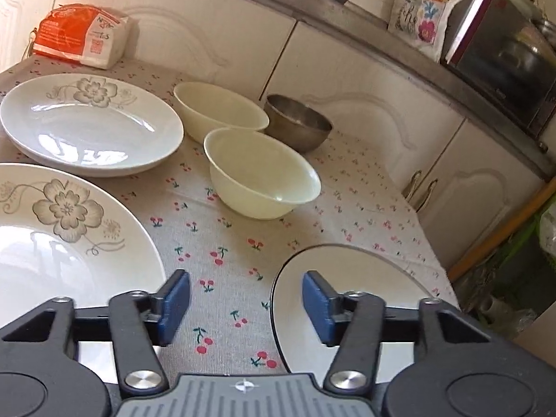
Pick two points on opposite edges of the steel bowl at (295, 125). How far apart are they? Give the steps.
Actual size ≈ 8.2 cm
Edge pixels: (264, 107), (323, 141)
Size in the image = √((323 - 264)² + (141 - 107)²) = 68 px
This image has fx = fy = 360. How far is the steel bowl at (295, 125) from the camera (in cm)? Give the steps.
Distance from the camera = focal length × actual size / size in the image = 360 × 8.2 / 68 = 43.4 cm
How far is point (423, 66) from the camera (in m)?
0.489
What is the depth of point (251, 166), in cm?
33.8
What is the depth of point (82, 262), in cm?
18.6
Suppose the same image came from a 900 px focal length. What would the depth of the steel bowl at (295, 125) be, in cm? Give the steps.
Distance from the camera = focal length × actual size / size in the image = 900 × 8.2 / 68 = 108.5 cm
